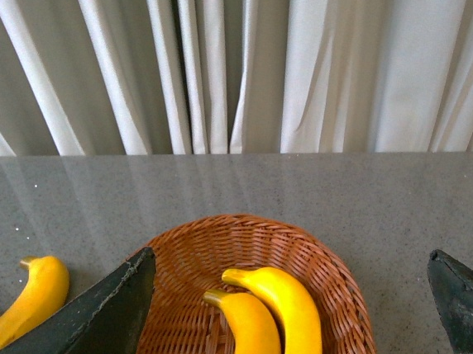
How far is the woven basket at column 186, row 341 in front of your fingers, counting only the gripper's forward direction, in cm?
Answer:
Around 11.7 cm forward.
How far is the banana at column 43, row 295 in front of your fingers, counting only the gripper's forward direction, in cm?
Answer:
Around 15.5 cm forward.
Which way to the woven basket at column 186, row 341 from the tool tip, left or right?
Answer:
Easy: left.
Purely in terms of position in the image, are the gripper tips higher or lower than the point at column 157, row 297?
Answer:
The gripper tips are higher in the image.
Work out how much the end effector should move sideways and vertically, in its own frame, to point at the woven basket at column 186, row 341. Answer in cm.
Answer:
It's 8.2 cm to the left and 21.4 cm down.
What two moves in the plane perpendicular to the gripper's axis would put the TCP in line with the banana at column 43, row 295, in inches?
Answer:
To line the gripper up with the banana at column 43, row 295 in its own frame, it should move 9.3 in to the left and 7.7 in down.
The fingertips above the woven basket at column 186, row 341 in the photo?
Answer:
Yes.
